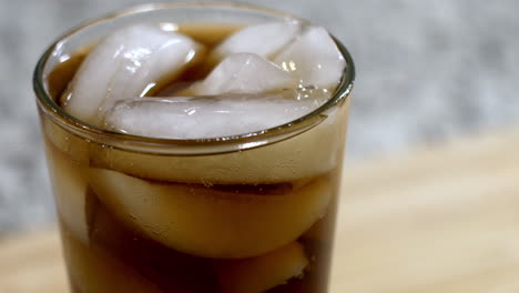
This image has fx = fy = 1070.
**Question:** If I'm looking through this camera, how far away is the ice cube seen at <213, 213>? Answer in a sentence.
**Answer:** Seen from the camera, the ice cube seen at <213, 213> lies at a depth of 0.258 m.

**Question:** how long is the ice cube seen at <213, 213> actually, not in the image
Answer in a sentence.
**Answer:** Lengthwise, the ice cube seen at <213, 213> comes in at around 0.054 m.

